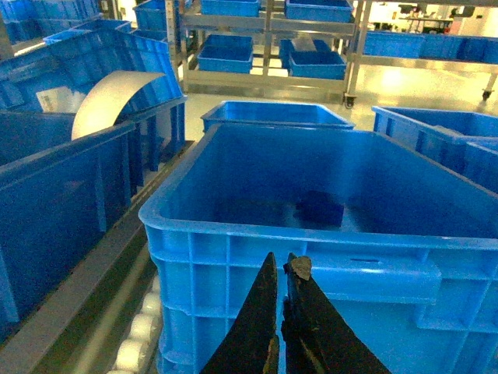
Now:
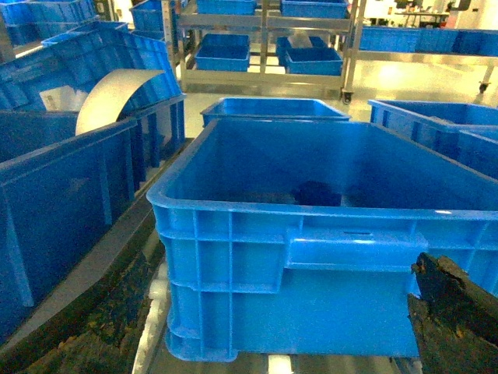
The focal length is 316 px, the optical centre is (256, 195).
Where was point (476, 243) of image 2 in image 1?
[492, 273]
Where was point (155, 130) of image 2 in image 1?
[154, 133]
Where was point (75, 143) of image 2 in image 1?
[69, 149]
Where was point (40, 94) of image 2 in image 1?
[36, 95]
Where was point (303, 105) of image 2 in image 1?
[306, 111]
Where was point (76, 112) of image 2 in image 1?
[73, 114]
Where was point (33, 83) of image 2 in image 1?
[29, 83]
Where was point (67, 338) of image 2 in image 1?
on the gripper
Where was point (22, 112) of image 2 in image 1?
[18, 113]
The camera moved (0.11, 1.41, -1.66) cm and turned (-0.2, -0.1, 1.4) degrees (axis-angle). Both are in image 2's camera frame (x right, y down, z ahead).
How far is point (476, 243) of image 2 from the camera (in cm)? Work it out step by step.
Match in image 1: (492, 273)
Lens distortion: small
Corrected for the turn = (492, 273) rotated by (0.2, 0.1, -1.4) degrees = (494, 266)
Disparity in y = 266 - 243 = 23 px
Pixels from centre = 266 - 195 = 71 px
Depth = (focal length · move down - pixels from centre · move ahead) / disparity = (316 · 1.41 - 71 · (-1.66)) / 23 = (445.56 - (-117.86)) / 23 = 563.42 / 23 = 24.5 cm
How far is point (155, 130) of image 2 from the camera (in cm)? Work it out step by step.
Match in image 1: (154, 133)
Lens distortion: small
Corrected for the turn = (154, 133) rotated by (0.2, 0.1, -1.4) degrees = (153, 134)
Disparity in y = 134 - 130 = 4 px, too small to triangulate
Depth by eye ≈ 74.5 cm
